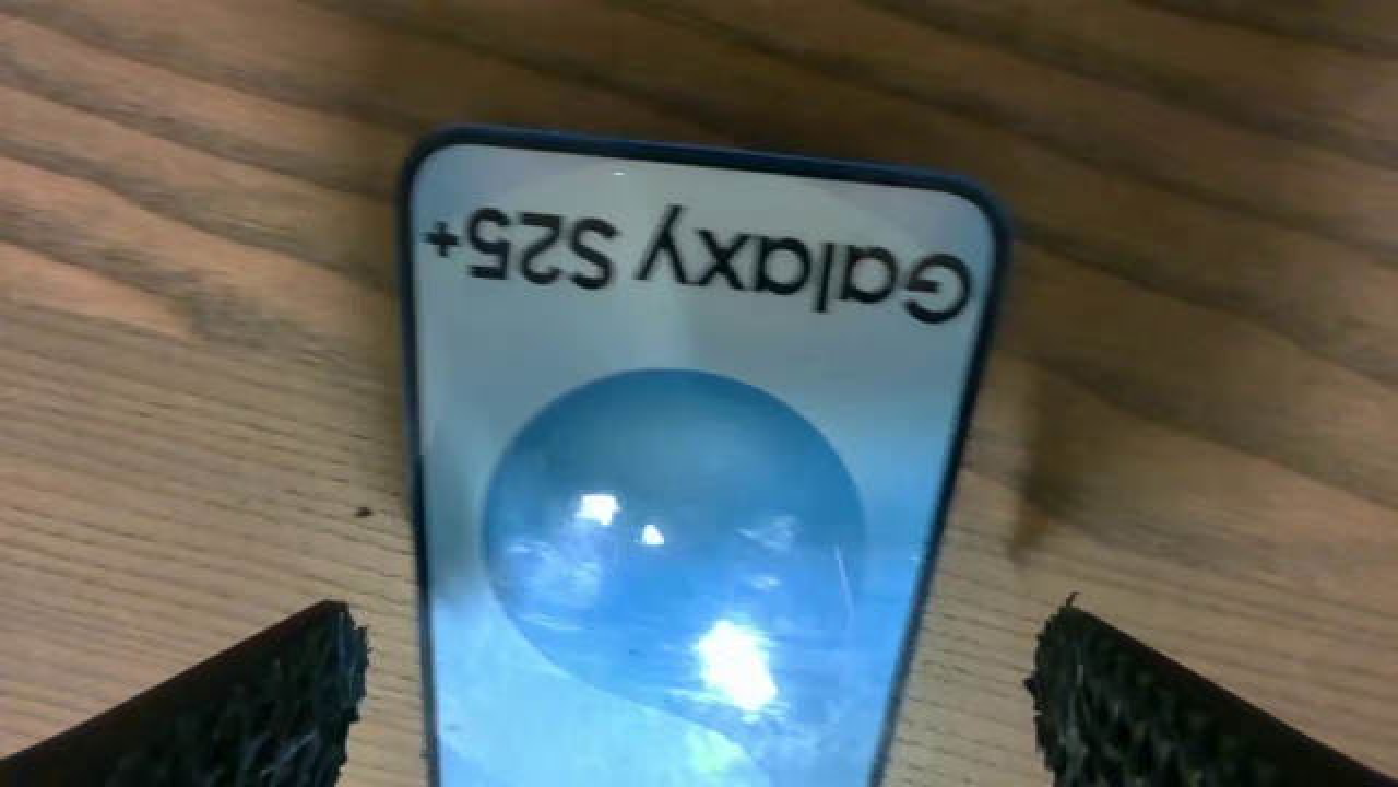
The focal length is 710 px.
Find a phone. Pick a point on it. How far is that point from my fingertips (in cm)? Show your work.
Where the fingertips would meet: at (696, 646), depth ~ 9.5 cm
Phone: at (702, 313), depth ~ 9.0 cm
Ahead = object depth - fingertip depth = 9.0 - 9.5 = -0.5 cm
Right of the fingertips ~ 0.1 cm
Down from the fingertips ~ -4.4 cm
Total distance = sqrt(ahead**2 + right**2 + down**2) = sqrt((-0.5)**2 + 0.1**2 + (-4.4)**2) = 4.4 cm
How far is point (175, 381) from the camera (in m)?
0.108
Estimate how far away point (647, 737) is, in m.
0.115
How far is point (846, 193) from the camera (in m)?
0.084
